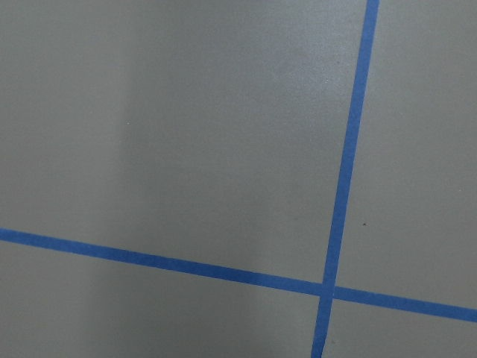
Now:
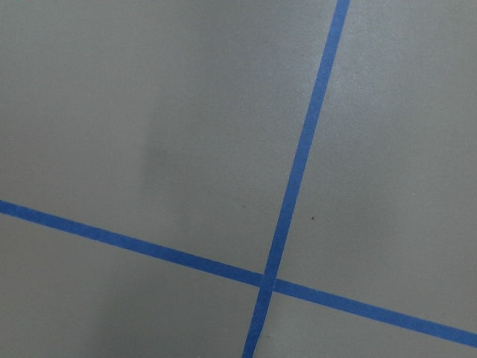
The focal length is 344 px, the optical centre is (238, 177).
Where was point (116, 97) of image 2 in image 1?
[156, 123]
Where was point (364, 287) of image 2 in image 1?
[421, 285]
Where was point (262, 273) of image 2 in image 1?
[321, 282]
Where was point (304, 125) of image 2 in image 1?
[346, 133]
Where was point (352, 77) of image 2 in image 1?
[390, 80]
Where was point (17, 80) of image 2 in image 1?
[55, 116]
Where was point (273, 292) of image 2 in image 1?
[334, 300]
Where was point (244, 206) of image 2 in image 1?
[295, 219]
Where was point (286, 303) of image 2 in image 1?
[347, 308]
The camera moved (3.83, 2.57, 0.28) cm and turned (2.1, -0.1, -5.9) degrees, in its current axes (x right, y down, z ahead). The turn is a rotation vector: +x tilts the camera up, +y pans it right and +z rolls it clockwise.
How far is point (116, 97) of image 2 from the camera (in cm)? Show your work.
In image 1: (156, 123)
Lens distortion: small
With the camera's turn undone = (156, 123) rotated by (-2.1, 0.1, 5.9) degrees = (162, 128)
Disparity in x = 162 - 116 = 46 px
Pixels from centre = 162 - 238 = -76 px
Depth = (focal length * move right - pixels from centre * move ahead) / disparity = (344 * 3.83 - (-76) * 0.28) / 46 = (1317.52 - (-21.28)) / 46 = 1338.8 / 46 = 29.1 cm
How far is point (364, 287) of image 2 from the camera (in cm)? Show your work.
In image 1: (421, 285)
Lens distortion: small
With the camera's turn undone = (421, 285) rotated by (-2.1, 0.1, 5.9) degrees = (411, 318)
Disparity in x = 411 - 364 = 47 px
Pixels from centre = 411 - 238 = 173 px
Depth = (focal length * move right - pixels from centre * move ahead) / disparity = (344 * 3.83 - 173 * 0.28) / 47 = (1317.52 - 48.44) / 47 = 1269.08 / 47 = 27.0 cm
